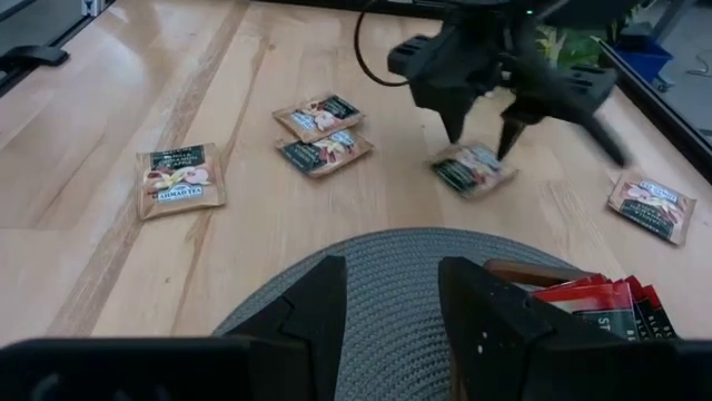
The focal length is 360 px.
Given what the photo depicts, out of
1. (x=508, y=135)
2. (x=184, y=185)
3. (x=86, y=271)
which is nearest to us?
(x=86, y=271)

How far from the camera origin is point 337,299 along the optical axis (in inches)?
3.22

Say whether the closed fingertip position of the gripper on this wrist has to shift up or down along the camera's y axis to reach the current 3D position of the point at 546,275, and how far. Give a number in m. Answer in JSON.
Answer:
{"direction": "down", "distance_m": 0.022}

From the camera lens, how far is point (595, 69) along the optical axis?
279mm

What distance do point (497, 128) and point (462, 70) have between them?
168mm

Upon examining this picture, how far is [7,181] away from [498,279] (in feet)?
1.210

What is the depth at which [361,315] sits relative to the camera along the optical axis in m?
0.239

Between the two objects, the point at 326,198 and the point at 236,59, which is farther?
the point at 236,59

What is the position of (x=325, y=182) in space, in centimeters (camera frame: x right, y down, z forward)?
(-2.8, -1.8, 32.0)

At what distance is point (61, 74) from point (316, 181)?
314mm

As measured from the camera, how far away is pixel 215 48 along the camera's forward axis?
1.503 ft

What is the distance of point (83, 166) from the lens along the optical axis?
30.1 cm

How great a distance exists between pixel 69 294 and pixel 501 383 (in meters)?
0.265

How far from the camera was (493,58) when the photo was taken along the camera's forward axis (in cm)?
26.4

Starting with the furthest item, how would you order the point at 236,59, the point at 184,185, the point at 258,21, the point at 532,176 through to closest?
the point at 258,21, the point at 236,59, the point at 532,176, the point at 184,185

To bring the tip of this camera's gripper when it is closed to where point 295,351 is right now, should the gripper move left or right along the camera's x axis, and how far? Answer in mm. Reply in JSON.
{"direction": "left", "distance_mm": 19}

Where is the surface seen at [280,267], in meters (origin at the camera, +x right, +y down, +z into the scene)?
(-0.055, 0.047, 0.258)

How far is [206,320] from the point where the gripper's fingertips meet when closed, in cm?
16.8

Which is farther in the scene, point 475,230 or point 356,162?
point 356,162

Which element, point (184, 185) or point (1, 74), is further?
point (1, 74)

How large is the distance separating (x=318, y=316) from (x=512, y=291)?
0.139 feet

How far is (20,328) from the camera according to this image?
0.211 m

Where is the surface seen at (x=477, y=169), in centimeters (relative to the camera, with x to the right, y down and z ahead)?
(11.8, -3.2, 35.4)

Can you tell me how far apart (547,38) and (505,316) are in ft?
1.460

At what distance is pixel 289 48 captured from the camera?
0.480 m

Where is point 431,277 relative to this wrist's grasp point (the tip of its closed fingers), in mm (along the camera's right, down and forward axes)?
(44, 37, 155)

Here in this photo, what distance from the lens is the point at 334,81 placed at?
0.434 meters
